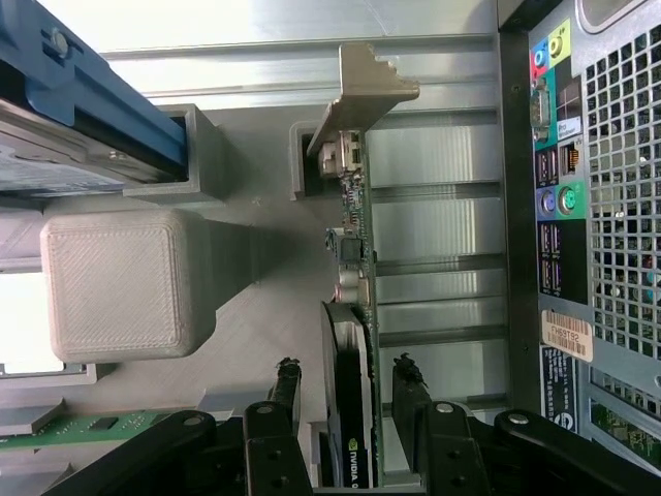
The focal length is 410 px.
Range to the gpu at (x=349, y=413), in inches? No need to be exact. Approximately 6 inches.
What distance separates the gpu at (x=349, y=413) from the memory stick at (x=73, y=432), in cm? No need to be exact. approx 14 centimeters
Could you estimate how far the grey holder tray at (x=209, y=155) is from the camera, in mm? Roughly 186 millimeters from the viewpoint.
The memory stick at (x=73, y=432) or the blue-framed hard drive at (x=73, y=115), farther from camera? The memory stick is further.
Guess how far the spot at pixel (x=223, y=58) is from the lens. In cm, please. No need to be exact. The spot at pixel (x=223, y=58) sits about 21 centimeters away.
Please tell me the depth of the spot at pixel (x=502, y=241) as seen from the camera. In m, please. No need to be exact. I'd say 0.22 meters.
